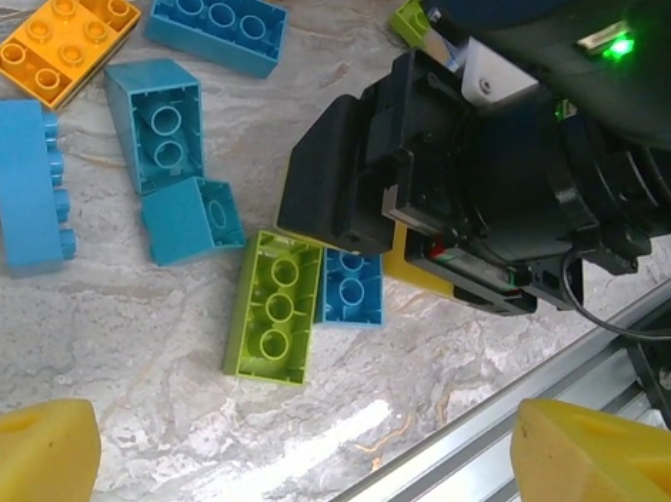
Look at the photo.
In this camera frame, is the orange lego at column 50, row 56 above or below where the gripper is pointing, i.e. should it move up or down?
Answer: The answer is up.
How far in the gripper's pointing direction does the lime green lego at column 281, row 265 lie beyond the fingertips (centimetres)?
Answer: 15.3 cm from the fingertips.
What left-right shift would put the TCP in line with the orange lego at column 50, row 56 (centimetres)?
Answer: 10.6 cm left, more or less.
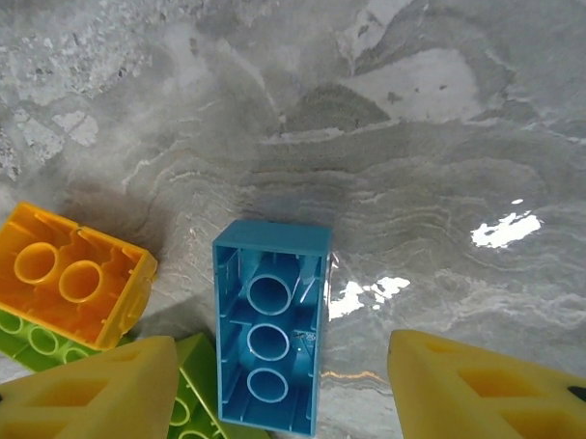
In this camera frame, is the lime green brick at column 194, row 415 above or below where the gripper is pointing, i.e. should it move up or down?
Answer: The answer is down.
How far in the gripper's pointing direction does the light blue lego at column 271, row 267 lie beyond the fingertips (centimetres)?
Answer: 2.2 cm from the fingertips.
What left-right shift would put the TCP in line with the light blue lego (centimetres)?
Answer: 0.3 cm left, more or less.
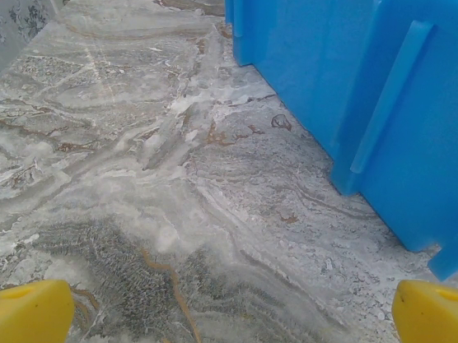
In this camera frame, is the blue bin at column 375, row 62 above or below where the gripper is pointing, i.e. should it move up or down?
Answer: The answer is up.
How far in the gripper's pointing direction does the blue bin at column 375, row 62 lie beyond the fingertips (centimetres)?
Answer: 6.3 cm from the fingertips.
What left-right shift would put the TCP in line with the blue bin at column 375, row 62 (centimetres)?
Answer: 5.5 cm right, more or less.
